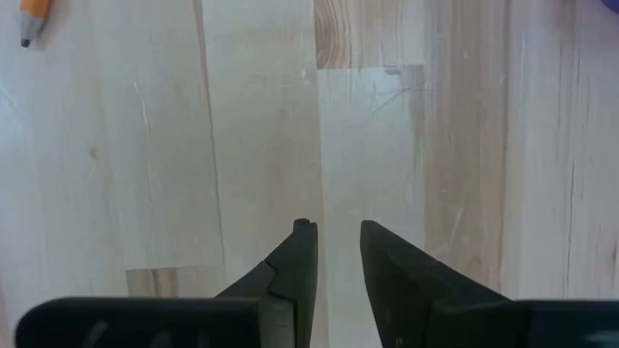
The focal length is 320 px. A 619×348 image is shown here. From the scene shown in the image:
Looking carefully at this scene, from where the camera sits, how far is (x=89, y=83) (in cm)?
12.8

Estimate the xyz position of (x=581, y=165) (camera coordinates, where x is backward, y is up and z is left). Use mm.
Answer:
(-138, 4, -117)

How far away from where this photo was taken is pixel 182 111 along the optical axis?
0.428ft

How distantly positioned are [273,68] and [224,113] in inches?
1.05

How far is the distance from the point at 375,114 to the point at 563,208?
3.69 inches

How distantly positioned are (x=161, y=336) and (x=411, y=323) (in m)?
0.050

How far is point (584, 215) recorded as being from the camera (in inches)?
5.57

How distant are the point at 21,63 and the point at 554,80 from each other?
21.5 cm

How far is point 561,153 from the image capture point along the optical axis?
0.137 meters

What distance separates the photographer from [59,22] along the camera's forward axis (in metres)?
0.125

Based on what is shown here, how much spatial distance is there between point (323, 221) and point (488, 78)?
90 mm

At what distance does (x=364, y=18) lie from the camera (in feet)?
0.419

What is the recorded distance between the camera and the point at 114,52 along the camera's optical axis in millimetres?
127

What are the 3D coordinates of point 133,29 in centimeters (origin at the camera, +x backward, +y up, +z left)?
(-12.6, 5.6, 6.9)

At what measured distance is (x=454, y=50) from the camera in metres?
0.130

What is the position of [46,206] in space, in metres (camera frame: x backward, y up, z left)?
(-0.134, -0.014, 0.110)

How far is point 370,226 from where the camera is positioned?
0.328ft
